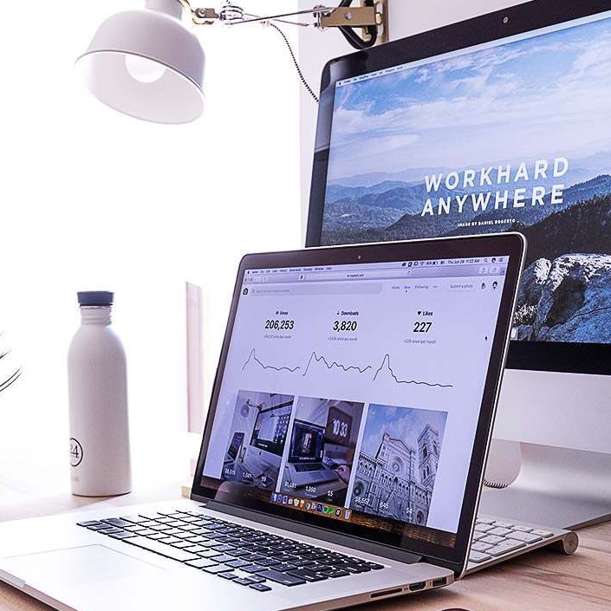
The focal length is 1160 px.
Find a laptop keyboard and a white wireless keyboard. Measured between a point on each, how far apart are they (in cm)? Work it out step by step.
Laptop keyboard: pixel (228, 548), depth ≈ 84.3 cm
White wireless keyboard: pixel (513, 541), depth ≈ 86.6 cm
Offset in the image plane ≈ 21.2 cm
Depth offset = 86.6 - 84.3 = 2.3 cm
Straight-line distance = √(offset in the image plane² + depth offset²) = √(21.2² + 2.3²) = 21.3 cm
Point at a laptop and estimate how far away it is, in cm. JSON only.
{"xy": [354, 421], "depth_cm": 88.0}
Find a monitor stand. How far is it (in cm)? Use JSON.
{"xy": [563, 488], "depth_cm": 105.7}
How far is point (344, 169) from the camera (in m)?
1.16
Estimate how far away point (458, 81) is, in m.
1.06
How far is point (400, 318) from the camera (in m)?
0.89
